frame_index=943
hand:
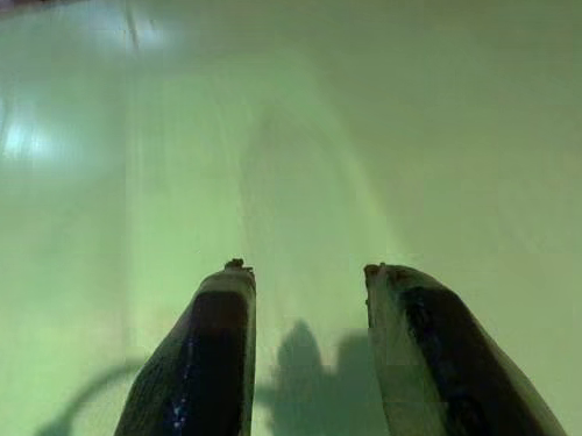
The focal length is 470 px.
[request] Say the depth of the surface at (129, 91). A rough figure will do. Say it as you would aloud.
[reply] Eleven inches.
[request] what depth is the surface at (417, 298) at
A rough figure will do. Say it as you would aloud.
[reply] Three inches.
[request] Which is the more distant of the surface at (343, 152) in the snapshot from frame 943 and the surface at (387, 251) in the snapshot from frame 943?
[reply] The surface at (343, 152) in the snapshot from frame 943.
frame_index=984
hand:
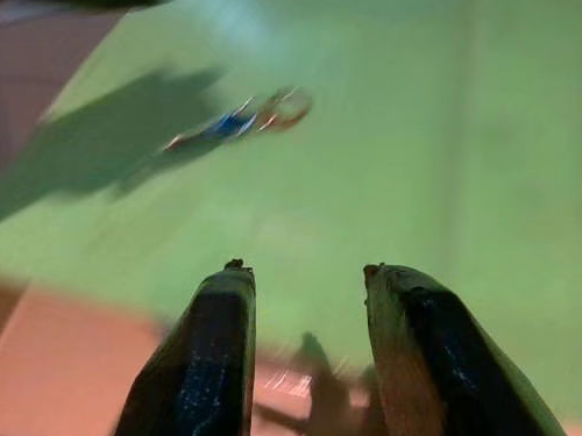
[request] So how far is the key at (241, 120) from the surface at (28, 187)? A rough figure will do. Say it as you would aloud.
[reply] Five inches.
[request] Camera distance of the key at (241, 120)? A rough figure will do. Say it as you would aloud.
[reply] Ten inches.
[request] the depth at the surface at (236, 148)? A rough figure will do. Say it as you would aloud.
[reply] Nine inches.
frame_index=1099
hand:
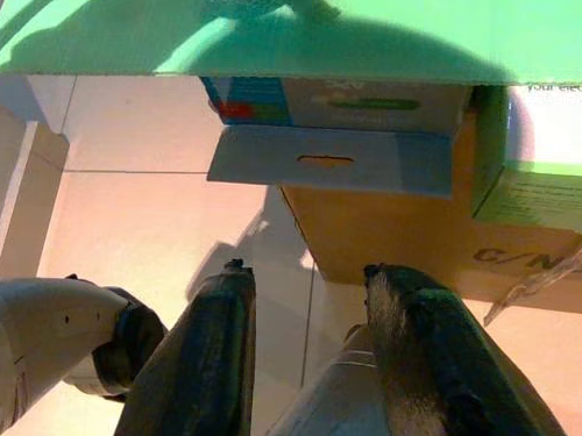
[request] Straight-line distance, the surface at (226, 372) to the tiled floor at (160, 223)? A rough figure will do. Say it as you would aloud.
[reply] Thirty-one inches.
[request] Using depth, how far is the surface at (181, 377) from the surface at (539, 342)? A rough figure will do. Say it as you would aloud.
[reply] Twenty-eight inches.
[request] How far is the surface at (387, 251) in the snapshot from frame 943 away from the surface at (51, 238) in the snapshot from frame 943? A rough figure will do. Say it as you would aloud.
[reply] Six inches.
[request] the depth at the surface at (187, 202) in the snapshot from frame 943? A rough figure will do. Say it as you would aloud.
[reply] Nine inches.
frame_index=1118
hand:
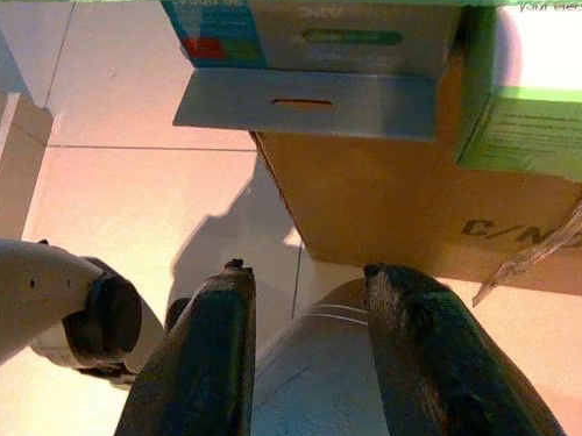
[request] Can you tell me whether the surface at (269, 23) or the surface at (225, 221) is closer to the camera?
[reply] The surface at (269, 23).
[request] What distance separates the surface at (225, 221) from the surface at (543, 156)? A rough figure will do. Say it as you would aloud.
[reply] Twenty-three inches.
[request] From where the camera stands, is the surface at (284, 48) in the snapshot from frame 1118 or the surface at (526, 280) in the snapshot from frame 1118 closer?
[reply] The surface at (284, 48) in the snapshot from frame 1118.
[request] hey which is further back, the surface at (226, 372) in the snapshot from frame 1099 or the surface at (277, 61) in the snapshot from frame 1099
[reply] The surface at (277, 61) in the snapshot from frame 1099.
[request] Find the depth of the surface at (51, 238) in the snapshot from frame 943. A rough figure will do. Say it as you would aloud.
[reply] Eight inches.
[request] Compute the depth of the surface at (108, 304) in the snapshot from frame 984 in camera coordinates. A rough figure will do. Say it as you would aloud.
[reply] Eight inches.
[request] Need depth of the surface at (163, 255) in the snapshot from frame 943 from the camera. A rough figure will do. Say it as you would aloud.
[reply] Eight inches.
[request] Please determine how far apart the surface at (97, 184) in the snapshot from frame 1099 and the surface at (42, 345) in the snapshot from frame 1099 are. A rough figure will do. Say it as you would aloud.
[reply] Twenty-five inches.
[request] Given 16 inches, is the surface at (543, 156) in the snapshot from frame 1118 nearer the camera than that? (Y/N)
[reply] Y.
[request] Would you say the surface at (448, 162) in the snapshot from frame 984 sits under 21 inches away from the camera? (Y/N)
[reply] Y.
